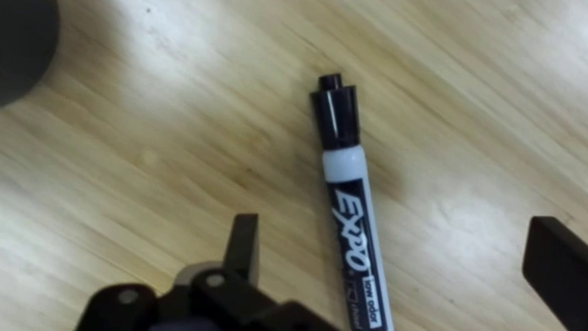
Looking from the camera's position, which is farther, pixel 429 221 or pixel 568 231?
pixel 429 221

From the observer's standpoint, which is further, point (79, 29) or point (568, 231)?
point (79, 29)

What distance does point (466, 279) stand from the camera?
217mm

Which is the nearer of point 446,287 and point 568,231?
point 568,231

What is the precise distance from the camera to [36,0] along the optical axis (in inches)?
6.25

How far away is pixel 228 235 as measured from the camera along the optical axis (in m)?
0.202

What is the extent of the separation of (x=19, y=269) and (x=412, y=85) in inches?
6.79

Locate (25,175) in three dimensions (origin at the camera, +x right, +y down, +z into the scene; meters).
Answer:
(-0.102, 0.004, 0.190)

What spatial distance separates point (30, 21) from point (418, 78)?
14.0 centimetres

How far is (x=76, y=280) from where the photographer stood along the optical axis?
7.78 inches

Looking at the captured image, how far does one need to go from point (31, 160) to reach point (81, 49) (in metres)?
0.046

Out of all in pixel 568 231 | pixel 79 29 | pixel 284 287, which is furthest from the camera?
pixel 284 287

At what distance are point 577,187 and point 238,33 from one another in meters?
0.161

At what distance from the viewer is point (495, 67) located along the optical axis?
0.666 ft

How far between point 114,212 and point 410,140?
0.402ft

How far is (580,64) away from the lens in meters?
0.207

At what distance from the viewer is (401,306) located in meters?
0.216

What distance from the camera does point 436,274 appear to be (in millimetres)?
215

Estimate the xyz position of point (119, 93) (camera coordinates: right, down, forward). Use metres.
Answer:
(-0.066, -0.027, 0.189)

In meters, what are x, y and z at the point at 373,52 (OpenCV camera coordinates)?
(0.032, -0.045, 0.197)

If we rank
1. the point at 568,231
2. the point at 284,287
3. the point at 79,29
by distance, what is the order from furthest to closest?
1. the point at 284,287
2. the point at 79,29
3. the point at 568,231

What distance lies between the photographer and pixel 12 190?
190 millimetres

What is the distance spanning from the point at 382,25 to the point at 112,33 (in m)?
0.103
